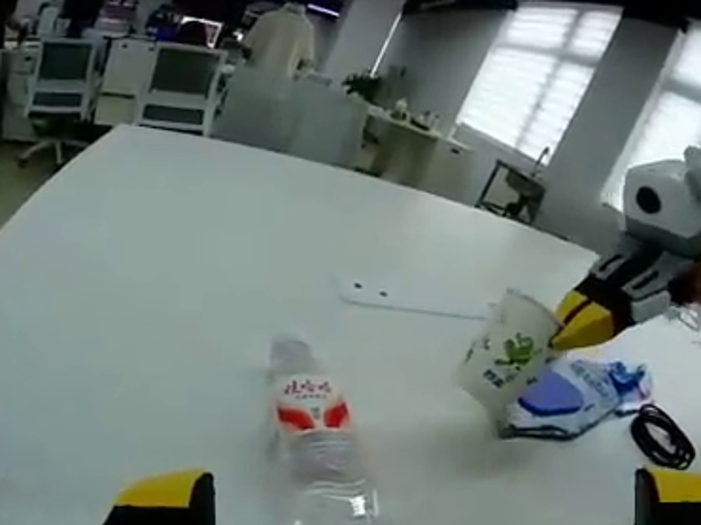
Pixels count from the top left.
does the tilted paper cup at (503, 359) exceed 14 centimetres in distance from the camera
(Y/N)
Y.
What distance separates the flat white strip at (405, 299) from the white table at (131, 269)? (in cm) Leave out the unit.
34.2
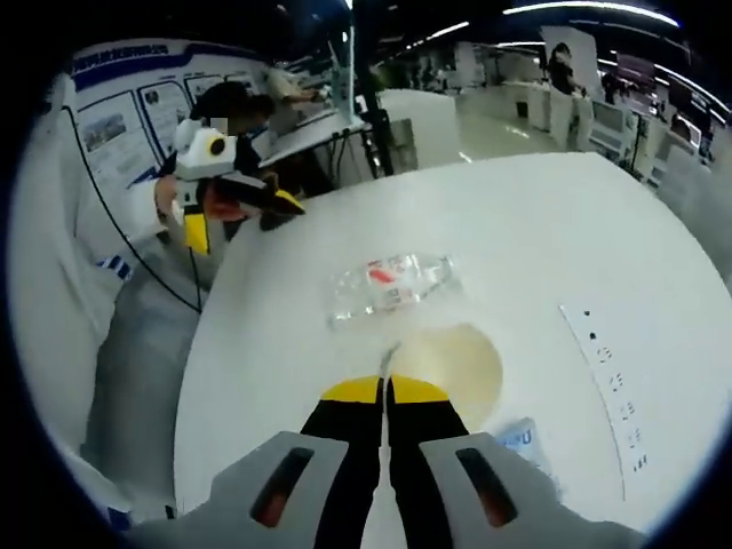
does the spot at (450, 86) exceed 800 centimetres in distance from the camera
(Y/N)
N.
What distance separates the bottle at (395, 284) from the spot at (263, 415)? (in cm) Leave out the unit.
22.8
